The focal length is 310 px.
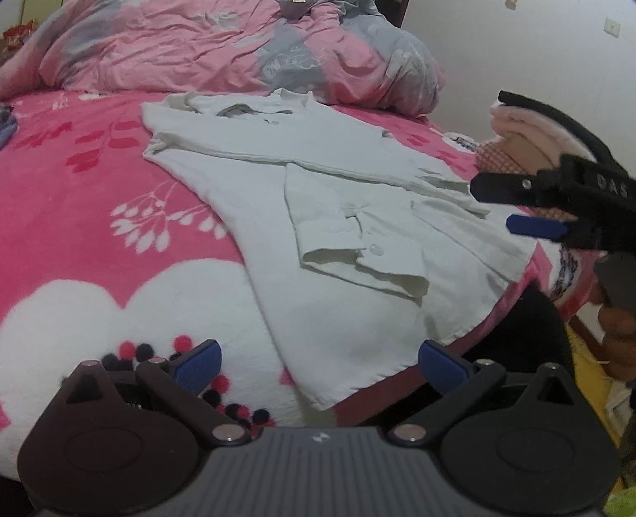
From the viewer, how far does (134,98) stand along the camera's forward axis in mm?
480

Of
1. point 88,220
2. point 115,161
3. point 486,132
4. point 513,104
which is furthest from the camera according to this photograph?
point 486,132

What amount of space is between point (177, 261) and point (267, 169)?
16.8 centimetres

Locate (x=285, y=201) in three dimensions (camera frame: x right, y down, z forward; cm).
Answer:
(-2.9, -5.1, 27.1)

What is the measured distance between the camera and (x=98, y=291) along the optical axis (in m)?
0.152

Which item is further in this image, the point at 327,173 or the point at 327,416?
the point at 327,173

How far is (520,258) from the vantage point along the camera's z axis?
0.288 m

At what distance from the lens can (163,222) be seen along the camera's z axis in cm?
21.6

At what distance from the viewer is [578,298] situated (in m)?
0.537

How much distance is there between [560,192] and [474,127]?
1626mm

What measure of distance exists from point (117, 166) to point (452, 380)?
0.350m

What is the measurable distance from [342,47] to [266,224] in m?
0.662

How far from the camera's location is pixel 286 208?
0.263 m

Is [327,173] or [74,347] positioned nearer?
[74,347]

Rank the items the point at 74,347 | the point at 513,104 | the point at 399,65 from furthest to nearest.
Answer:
the point at 399,65
the point at 513,104
the point at 74,347

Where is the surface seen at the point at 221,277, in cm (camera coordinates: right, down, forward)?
(-6.1, 1.2, 18.8)

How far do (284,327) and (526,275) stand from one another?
11.66 inches

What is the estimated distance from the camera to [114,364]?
0.127 m

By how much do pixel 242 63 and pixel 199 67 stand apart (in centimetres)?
10.0

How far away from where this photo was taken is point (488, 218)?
0.373 metres

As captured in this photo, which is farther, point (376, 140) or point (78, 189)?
point (376, 140)

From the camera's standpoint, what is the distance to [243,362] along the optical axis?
0.156m

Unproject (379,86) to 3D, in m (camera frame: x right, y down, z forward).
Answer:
(0.162, -0.457, 0.708)
